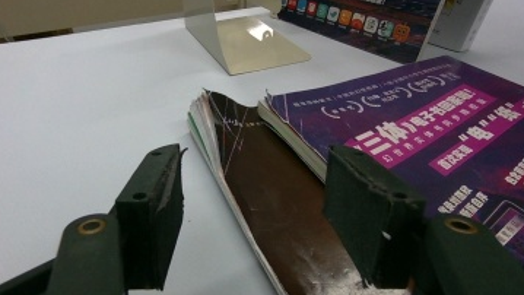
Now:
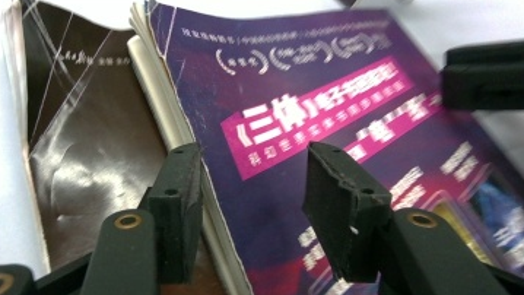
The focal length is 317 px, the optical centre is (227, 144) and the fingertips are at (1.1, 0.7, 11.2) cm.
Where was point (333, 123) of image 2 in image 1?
[433, 133]
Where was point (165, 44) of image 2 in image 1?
[285, 115]
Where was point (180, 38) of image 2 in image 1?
[293, 109]
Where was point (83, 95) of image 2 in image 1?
[244, 144]
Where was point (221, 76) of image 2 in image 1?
[330, 121]
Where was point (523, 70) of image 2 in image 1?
out of view
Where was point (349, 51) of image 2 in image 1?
[425, 88]
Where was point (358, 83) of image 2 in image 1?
[443, 105]
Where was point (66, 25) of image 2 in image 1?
[225, 104]
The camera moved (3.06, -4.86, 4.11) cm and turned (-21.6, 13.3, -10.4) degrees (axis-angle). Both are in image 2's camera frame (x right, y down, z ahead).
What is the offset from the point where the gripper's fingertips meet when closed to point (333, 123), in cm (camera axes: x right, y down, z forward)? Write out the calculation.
Same point in image 1: (433, 133)
Lens distortion: small
Without the rotation = (433, 133) rotated by (21.6, -13.3, 10.4) degrees = (359, 45)
Disparity in y = 45 − 123 = -78 px
Pixels from centre = 45 − 144 = -99 px
Depth = (focal length × move down − pixels from centre × move ahead) ÷ disparity = (317 × (-4.86) − (-99) × 4.11) ÷ (-78) = (-1540.62 − (-406.89)) ÷ (-78) = -1133.73 ÷ (-78) = 14.5 cm
Right of the camera = (x − centre x) × depth ÷ focal length = (333 − 227) × 14.5 ÷ 317 = 4.8 cm
Down from the camera = (y − centre y) × depth ÷ focal length = (123 − 144) × 14.5 ÷ 317 = -1.0 cm
Offset = (right, down, depth) − fingertips = (4.8, -1.0, 14.5) − (1.1, 0.7, 11.2) = (3.7, -1.7, 3.3) cm
Between the fingers? no
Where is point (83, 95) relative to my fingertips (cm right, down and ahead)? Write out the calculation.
Same point in image 1: (244, 144)
Lens distortion: small
Without the rotation = (244, 144) rotated by (21.6, -13.3, 10.4) degrees = (179, 14)
Disparity in x = 179 − 83 = 96 px
Pixels from centre = 179 − 227 = -48 px
Depth = (focal length × move right − pixels from centre × move ahead) ÷ disparity = (317 × 3.06 − (-48) × 4.11) ÷ 96 = (970.02 − (-197.28)) ÷ 96 = 1167.3 ÷ 96 = 12.2 cm
Right of the camera = (x − centre x) × depth ÷ focal length = (83 − 227) × 12.2 ÷ 317 = -5.5 cm
Down from the camera = (y − centre y) × depth ÷ focal length = (95 − 144) × 12.2 ÷ 317 = -1.9 cm
Offset = (right, down, depth) − fingertips = (-5.5, -1.9, 12.2) − (1.1, 0.7, 11.2) = (-6.6, -2.6, 1.0) cm
Between the fingers? no
